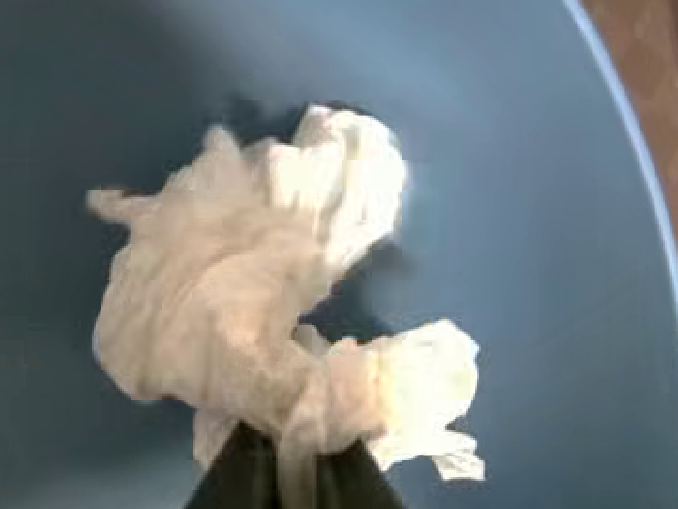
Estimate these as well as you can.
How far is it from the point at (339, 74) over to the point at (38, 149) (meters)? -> About 0.054 m, straight-line.
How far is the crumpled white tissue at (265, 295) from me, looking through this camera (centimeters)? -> Somewhere near 10.0 cm.
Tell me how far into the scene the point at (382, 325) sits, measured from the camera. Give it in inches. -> Roughly 4.7 in from the viewpoint.
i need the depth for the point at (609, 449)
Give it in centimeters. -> It's about 9.6 cm away.
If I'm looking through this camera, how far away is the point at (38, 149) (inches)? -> 4.0 in or so.
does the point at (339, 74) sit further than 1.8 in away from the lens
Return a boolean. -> True
